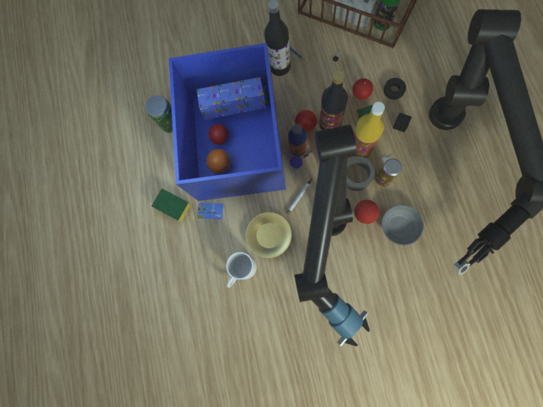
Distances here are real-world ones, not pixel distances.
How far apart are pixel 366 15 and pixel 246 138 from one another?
56.6 centimetres

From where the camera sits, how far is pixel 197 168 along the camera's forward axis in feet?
4.033

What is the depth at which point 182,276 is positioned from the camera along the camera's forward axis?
1177mm

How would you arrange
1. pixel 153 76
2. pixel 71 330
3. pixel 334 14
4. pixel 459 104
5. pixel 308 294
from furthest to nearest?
pixel 153 76, pixel 334 14, pixel 71 330, pixel 459 104, pixel 308 294

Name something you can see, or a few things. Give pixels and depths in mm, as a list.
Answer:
- cube (402,122): 1178 mm
- can (388,172): 1054 mm
- jar (160,112): 1157 mm

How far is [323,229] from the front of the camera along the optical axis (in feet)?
2.722

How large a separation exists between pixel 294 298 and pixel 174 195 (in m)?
0.516

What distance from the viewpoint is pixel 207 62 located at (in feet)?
3.692

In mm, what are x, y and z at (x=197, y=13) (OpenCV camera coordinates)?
(-284, -724, 1381)

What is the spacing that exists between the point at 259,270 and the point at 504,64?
87.4cm

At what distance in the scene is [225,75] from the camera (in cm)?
120.4

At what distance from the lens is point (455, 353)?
1.060 m

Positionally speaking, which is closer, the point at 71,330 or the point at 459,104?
the point at 459,104

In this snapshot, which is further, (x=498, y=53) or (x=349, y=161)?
(x=349, y=161)

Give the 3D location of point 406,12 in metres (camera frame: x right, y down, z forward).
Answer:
(0.440, -0.622, 1.177)

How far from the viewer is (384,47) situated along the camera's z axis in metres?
1.284

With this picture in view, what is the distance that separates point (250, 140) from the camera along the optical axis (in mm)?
1252

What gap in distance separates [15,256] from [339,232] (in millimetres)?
1099
